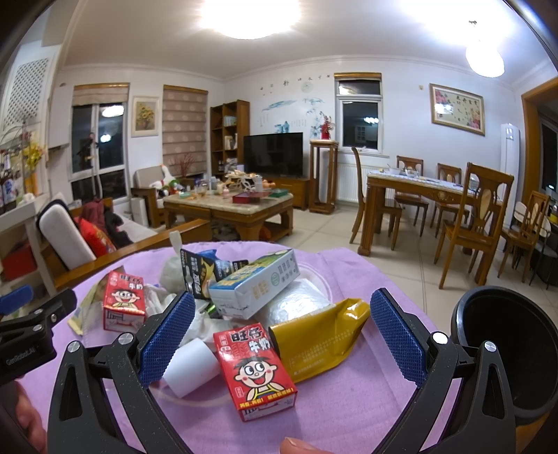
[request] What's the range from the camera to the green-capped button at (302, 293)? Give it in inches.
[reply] No green-capped button in this image
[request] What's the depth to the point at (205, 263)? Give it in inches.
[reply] 9.0 inches
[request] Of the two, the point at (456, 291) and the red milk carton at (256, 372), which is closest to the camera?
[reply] The red milk carton at (256, 372)
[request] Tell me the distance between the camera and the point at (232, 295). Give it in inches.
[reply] 7.3 inches
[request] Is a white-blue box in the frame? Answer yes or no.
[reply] Yes
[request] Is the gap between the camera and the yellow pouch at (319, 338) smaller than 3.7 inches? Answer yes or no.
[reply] No
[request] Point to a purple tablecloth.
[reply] (348, 412)
